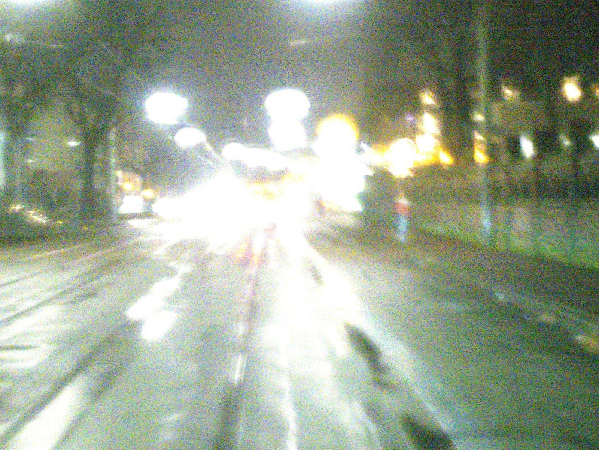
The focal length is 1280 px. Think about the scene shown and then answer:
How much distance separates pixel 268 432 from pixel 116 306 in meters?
9.45

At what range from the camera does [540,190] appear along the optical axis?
30832 mm

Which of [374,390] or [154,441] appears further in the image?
[374,390]

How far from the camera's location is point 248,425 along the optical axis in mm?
8671

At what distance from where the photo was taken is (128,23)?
48430mm

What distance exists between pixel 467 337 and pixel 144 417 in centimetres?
609

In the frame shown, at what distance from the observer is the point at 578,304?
55.4 ft

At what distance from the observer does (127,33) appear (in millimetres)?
48670

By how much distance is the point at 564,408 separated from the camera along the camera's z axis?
371 inches

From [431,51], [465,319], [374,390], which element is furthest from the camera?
[431,51]

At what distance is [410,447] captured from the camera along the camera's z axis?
25.7ft

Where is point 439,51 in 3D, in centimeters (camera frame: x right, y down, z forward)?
(678, -833, 6215)

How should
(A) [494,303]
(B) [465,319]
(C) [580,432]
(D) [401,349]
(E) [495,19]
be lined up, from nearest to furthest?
(C) [580,432]
(D) [401,349]
(B) [465,319]
(A) [494,303]
(E) [495,19]

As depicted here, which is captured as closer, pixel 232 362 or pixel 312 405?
pixel 312 405

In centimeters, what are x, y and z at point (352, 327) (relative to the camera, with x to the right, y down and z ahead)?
(60, 115, 1458)

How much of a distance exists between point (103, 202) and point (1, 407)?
61.3 m

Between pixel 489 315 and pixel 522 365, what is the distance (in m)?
4.81

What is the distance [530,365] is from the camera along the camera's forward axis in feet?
39.4

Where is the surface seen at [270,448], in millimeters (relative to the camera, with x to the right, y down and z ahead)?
(-171, 1320, 7628)

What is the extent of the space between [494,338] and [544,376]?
308 centimetres

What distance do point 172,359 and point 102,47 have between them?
3661 cm

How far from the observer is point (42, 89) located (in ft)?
160

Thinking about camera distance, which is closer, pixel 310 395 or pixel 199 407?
pixel 199 407
